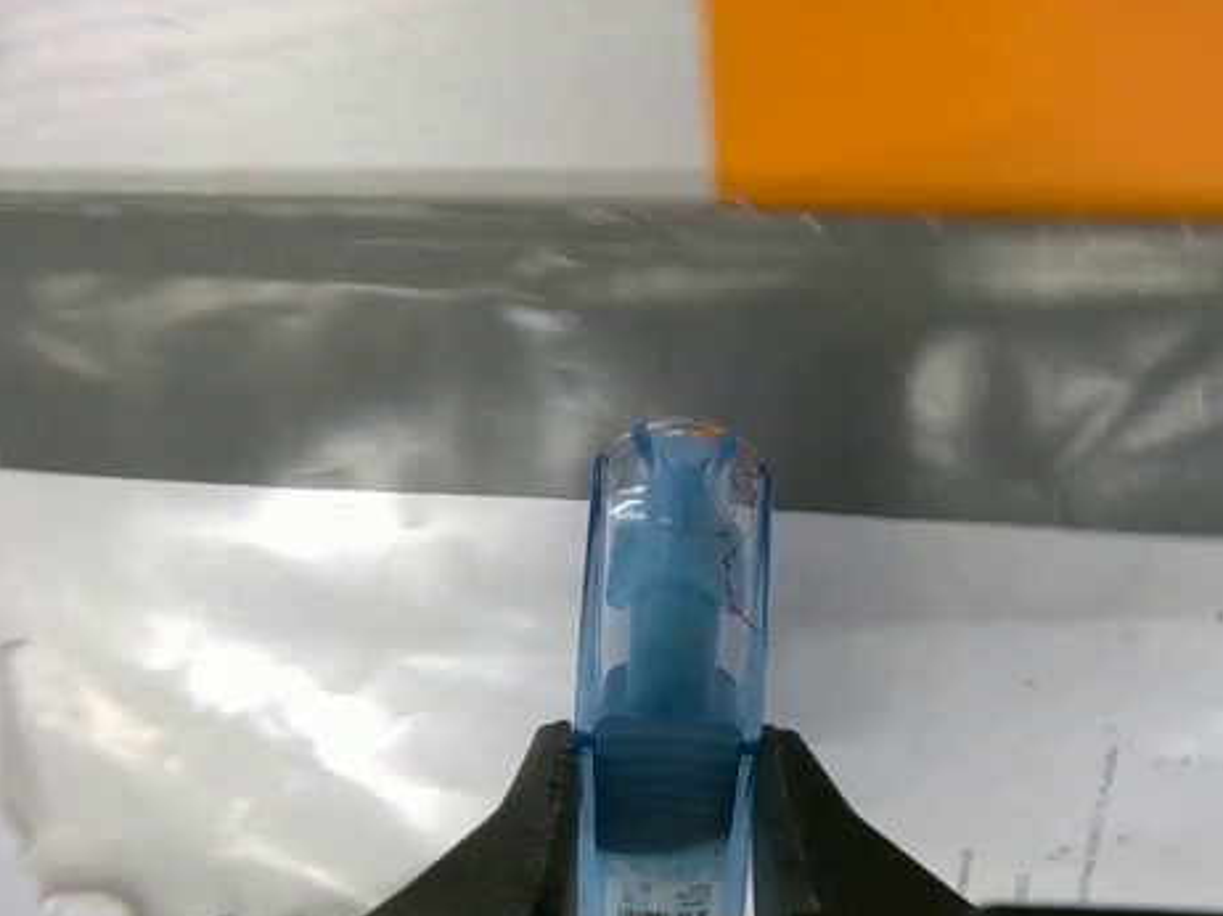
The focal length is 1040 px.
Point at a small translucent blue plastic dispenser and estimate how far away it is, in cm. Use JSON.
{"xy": [681, 493], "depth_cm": 12.9}
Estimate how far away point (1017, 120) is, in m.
0.14
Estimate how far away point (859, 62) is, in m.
0.14
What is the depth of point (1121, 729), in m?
0.17
